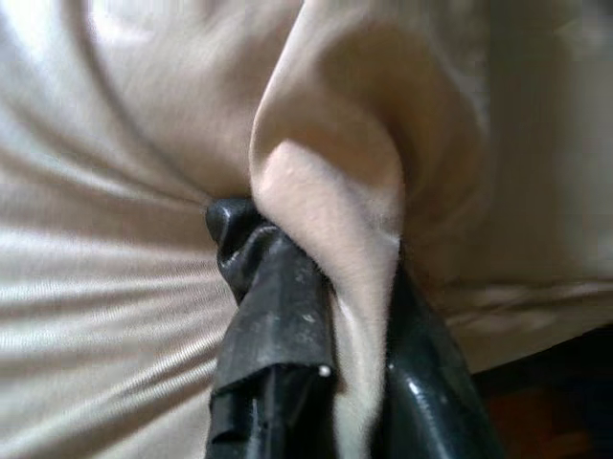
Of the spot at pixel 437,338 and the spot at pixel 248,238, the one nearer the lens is the spot at pixel 437,338.
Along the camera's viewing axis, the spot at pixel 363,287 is 59 mm out.
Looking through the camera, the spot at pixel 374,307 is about 58 mm away.
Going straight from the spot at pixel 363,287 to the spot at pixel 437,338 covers 13 mm.
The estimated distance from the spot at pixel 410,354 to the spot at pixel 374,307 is 8 mm.
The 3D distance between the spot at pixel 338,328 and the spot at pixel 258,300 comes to 13 mm.
